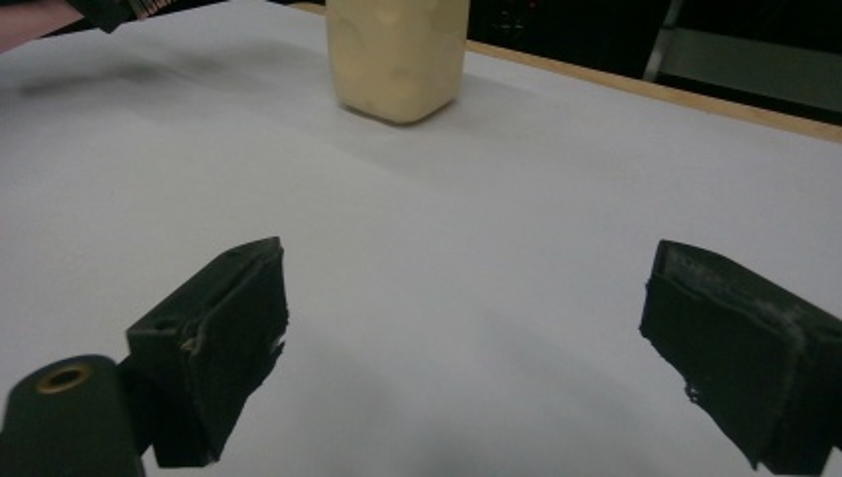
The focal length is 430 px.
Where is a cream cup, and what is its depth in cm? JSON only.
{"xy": [398, 54], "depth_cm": 27.9}
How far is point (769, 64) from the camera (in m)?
1.316
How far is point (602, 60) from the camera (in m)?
1.492
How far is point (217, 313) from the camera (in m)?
0.065
